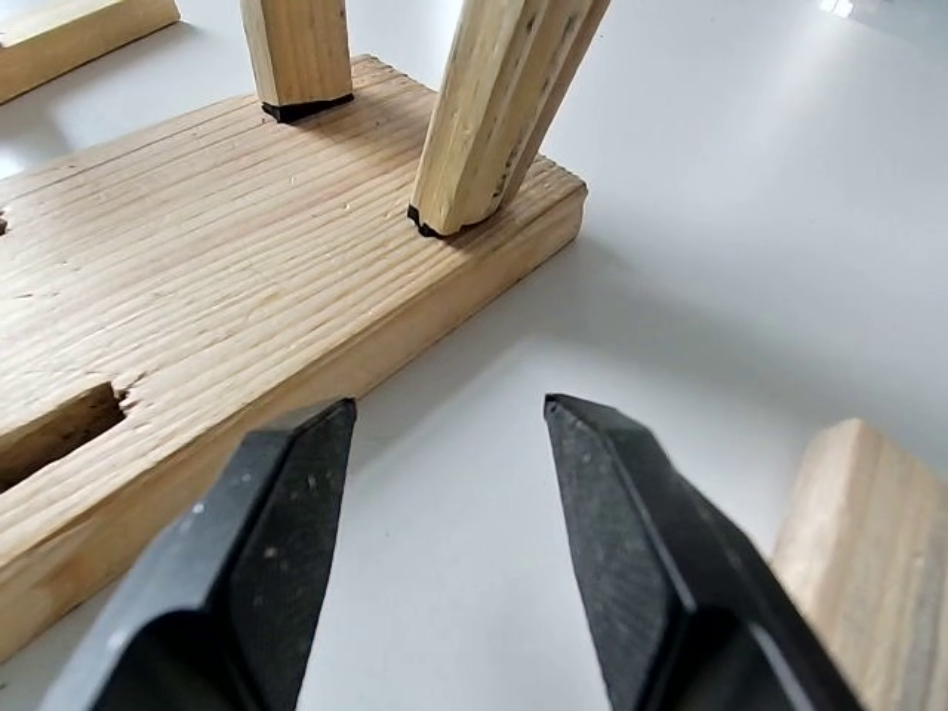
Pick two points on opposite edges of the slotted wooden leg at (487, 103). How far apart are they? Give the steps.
Physical span ≈ 3.4 cm
Edges: (443, 82), (546, 131)
Span in pixels = √((546 − 443)² + (131 − 82)²) = 114 px
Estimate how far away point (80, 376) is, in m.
0.114
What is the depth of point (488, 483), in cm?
12.7
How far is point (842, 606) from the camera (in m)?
0.102
